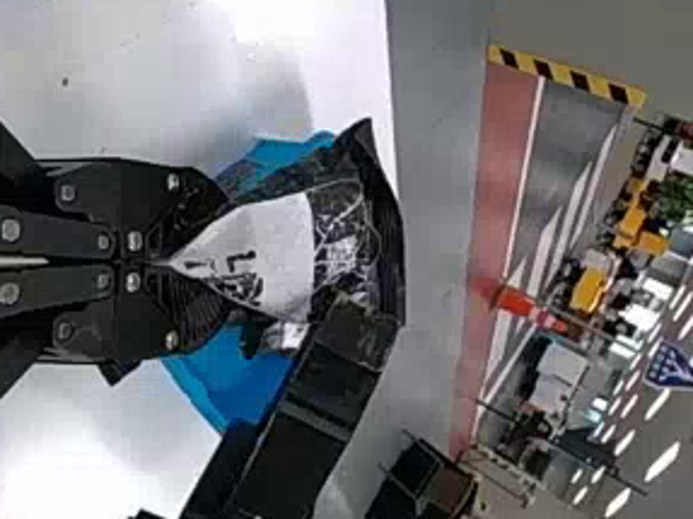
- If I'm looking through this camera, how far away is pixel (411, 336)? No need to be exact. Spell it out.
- Three hundred fifty-nine centimetres.
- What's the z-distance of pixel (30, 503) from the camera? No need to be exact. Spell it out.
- Forty-seven centimetres.
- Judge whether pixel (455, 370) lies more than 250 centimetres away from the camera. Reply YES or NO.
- YES.
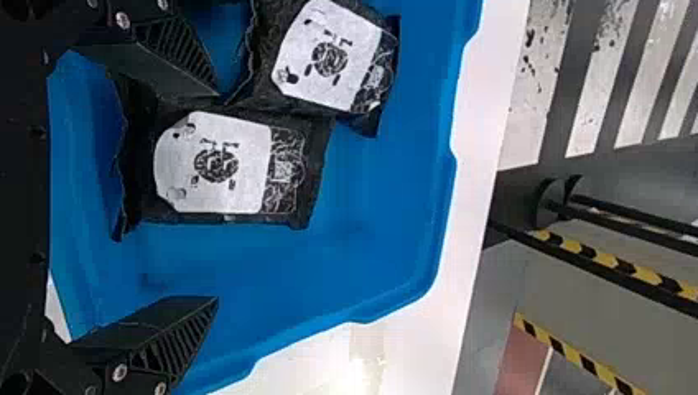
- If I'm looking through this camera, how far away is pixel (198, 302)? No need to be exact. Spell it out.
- Sixteen centimetres.
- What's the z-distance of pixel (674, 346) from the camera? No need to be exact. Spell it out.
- One hundred seventy-seven centimetres.
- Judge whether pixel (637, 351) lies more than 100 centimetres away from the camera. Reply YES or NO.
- YES.
